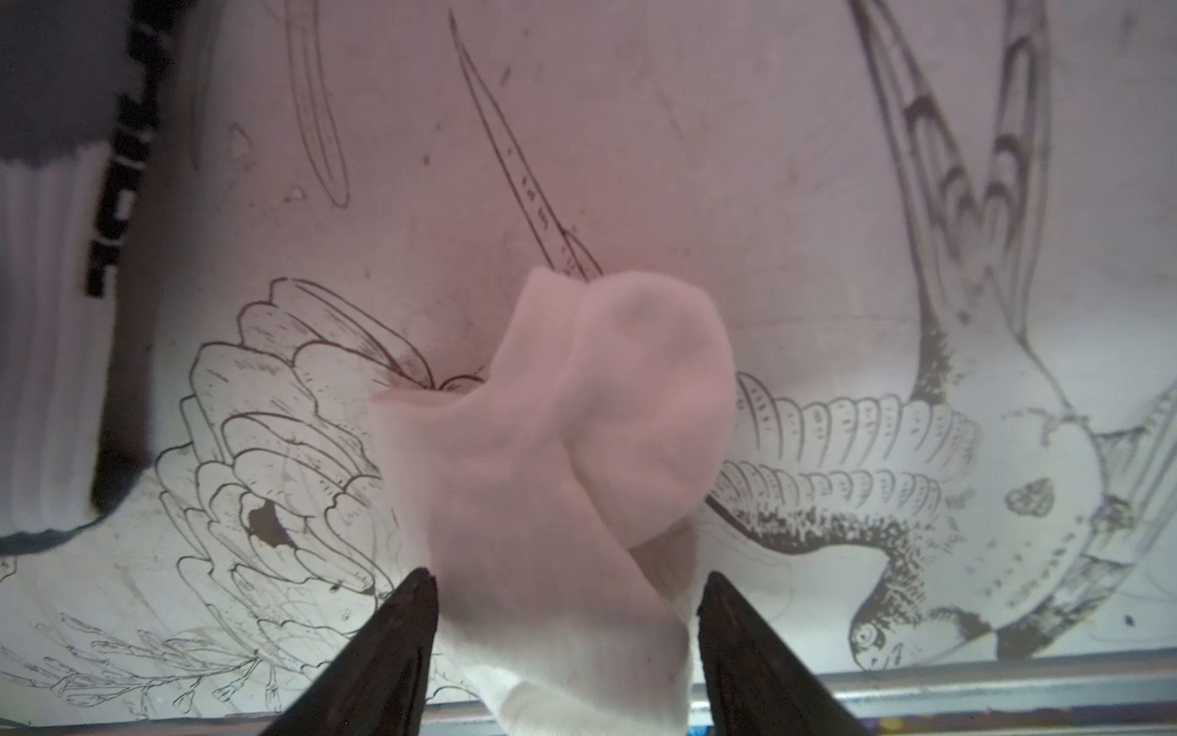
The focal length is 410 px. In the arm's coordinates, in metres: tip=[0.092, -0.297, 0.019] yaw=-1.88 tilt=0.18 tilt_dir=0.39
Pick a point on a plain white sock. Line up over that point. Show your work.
Plain white sock: at (574, 432)
Spot straight below the gripper: (568, 594)
Gap right in the picture ~ 0.002 m
Gap up in the picture ~ 0.040 m
Picture right, in the arm's axes = (cos(yaw), sin(yaw)) = (cos(-1.88), sin(-1.88)) = (-0.304, -0.953)
Picture up, in the arm's axes = (-sin(yaw), cos(yaw)) = (0.953, -0.304)
Move = gap right * picture right + gap up * picture up = 0.002 * (-0.304, -0.953) + 0.040 * (0.953, -0.304) = (0.038, -0.014) m
Target = tip + move = (0.092, -0.297) + (0.038, -0.014) = (0.130, -0.311) m
Distance to move = sqrt(0.038**2 + (-0.014)**2) = 0.040 m
Lined up already (within 0.02 m)? 0.040 >= 0.02, so no
